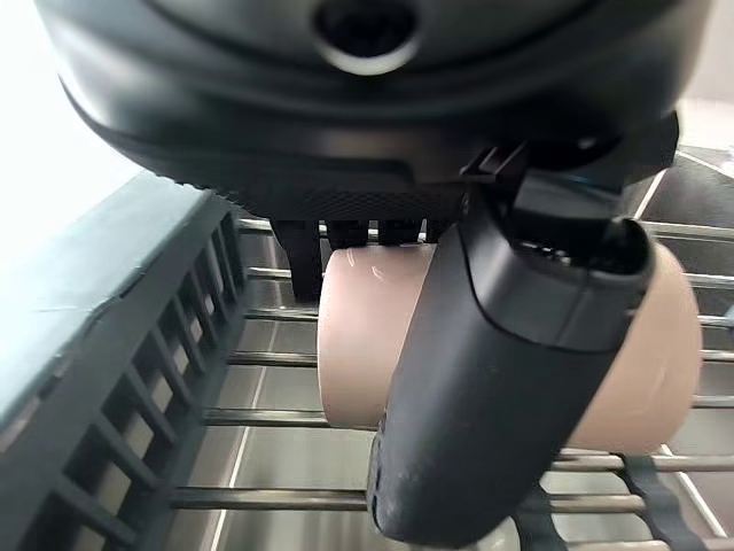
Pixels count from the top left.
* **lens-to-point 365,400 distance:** 10.3cm
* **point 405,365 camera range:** 8.5cm
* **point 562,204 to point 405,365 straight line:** 4.9cm
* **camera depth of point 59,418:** 7.3cm
